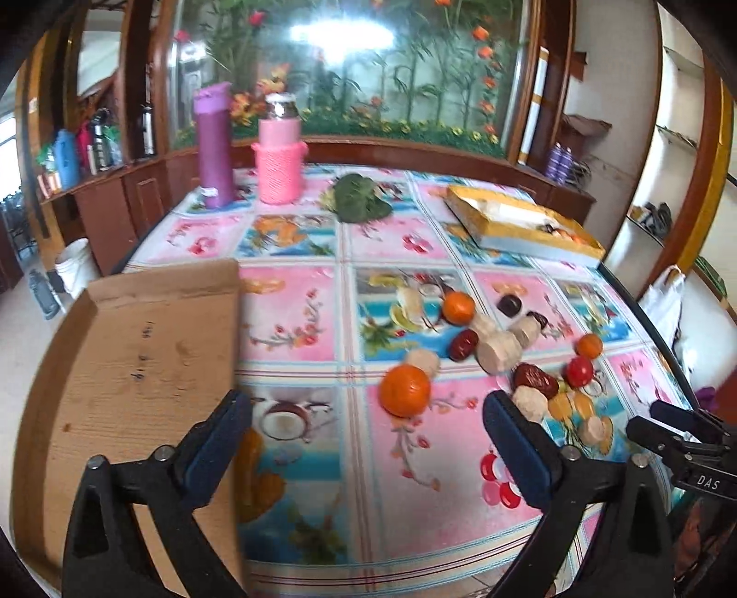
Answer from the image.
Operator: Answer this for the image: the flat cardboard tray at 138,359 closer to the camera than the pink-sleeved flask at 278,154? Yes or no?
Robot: yes
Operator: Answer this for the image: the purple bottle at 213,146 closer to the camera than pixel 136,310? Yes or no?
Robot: no
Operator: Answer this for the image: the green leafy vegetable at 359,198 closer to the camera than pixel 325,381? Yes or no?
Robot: no
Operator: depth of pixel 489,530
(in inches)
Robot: ~5.0 in
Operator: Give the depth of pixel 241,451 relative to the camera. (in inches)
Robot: ~6.1 in
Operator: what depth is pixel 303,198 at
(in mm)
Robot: ~463 mm
